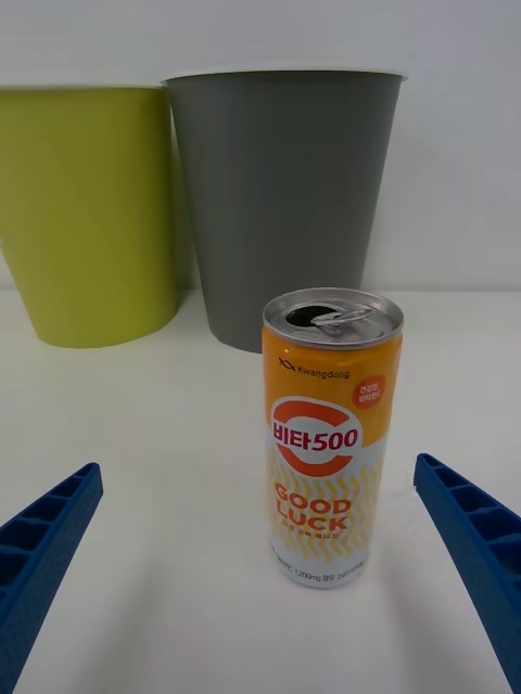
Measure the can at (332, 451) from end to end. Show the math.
Physical size ≈ 13.7 cm
Opposite edges: (332, 288), (332, 587)
Size in pixels = 587 - 288 = 299 px
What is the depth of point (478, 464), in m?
0.271
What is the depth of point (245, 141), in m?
0.307
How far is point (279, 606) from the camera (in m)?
0.194
